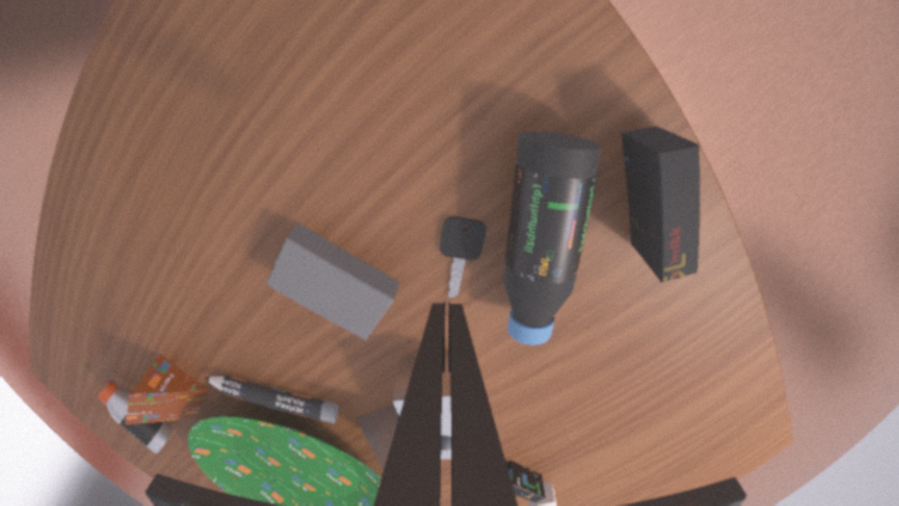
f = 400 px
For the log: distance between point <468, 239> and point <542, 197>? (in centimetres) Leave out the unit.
6.9
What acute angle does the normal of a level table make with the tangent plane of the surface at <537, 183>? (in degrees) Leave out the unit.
52
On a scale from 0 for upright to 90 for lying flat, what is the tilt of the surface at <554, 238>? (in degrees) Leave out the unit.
86
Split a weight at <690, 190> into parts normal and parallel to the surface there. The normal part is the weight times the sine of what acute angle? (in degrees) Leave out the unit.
90
